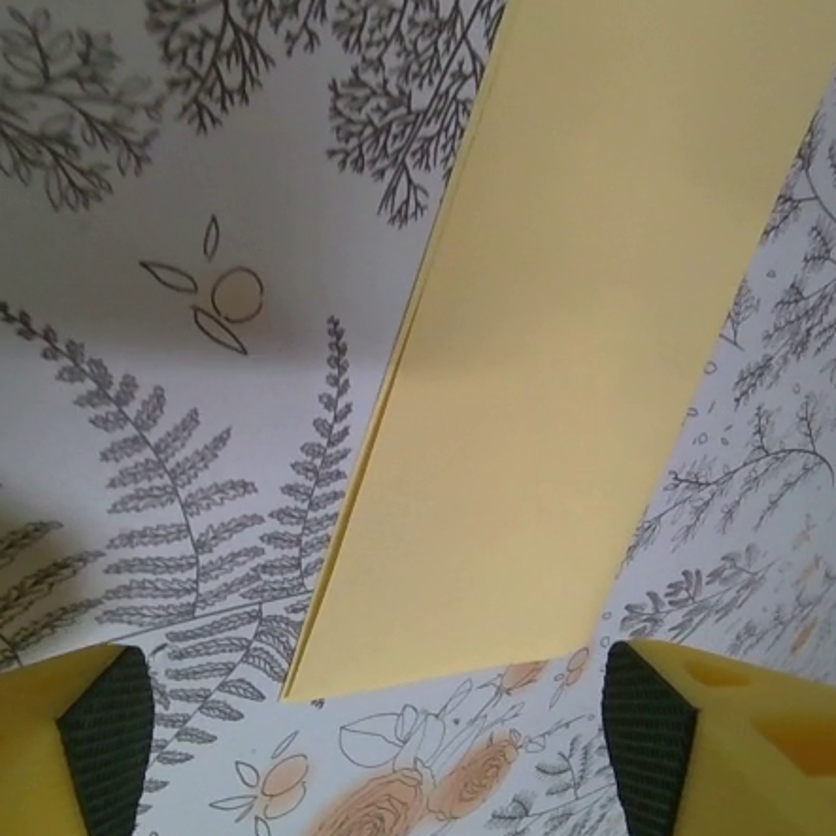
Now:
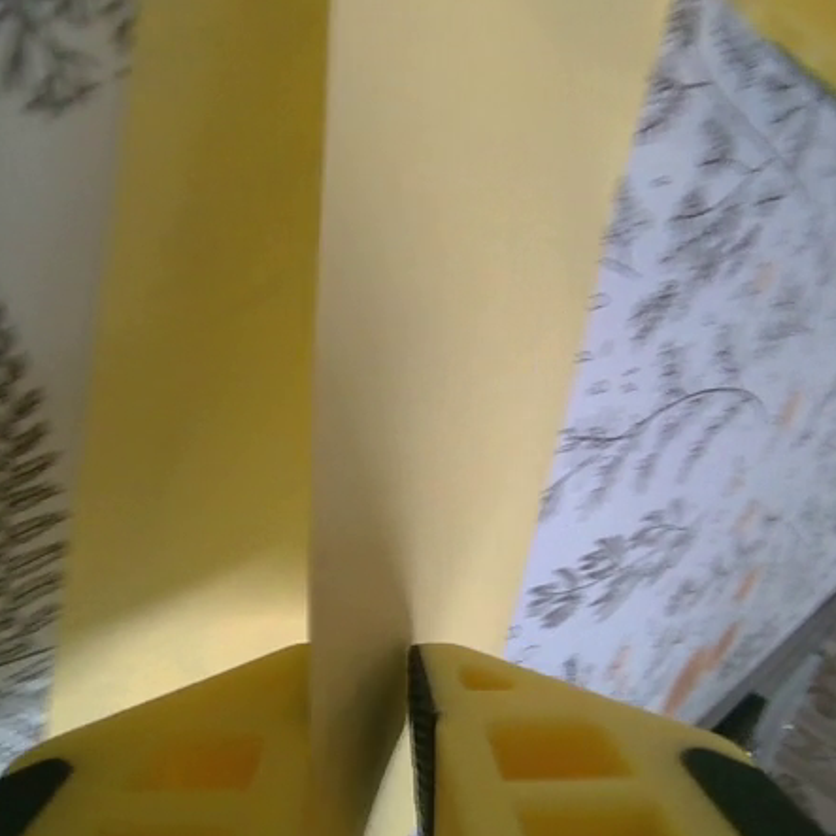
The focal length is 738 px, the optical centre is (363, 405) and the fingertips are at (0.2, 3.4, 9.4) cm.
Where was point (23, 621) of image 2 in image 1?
[303, 567]
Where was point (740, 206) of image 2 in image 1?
[832, 295]
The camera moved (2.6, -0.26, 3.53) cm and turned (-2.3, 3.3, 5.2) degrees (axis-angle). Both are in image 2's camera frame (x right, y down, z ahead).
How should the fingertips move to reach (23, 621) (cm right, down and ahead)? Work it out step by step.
Same point in image 1: (303, 567)
Lens distortion: small
Without the rotation = (303, 567) rotated by (2.3, -3.3, -5.2) degrees = (274, 544)
Disparity in x = 274 − 23 = 251 px
Pixels from centre = 274 − 363 = -89 px
Depth = (focal length × move right − pixels from centre × move ahead) / disparity = (738 × 2.6 − (-89) × 3.53) / 251 = (1918.8 − (-314.17)) / 251 = 2232.97 / 251 = 8.9 cm
Right of the camera = (x − centre x) × depth / focal length = (23 − 363) × 8.9 / 738 = -4.1 cm
Down from the camera = (y − centre y) × depth / focal length = (621 − 405) × 8.9 / 738 = 2.6 cm
Offset = (right, down, depth) − fingertips = (-4.1, 2.6, 8.9) − (0.2, 3.4, 9.4) = (-4.3, -0.8, -0.5) cm
Between the fingers? maybe
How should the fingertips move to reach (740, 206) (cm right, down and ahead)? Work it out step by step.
Same point in image 1: (832, 295)
Lens distortion: too large to triangulate
Estimated depth ≈ 17.9 cm
Right of the camera ≈ 9.3 cm
Down from the camera ≈ -4.9 cm
Offset = (right, down, depth) − fingertips = (9.3, -4.9, 17.9) − (0.2, 3.4, 9.4) = (9.1, -8.3, 8.5) cm
Between the fingers? no
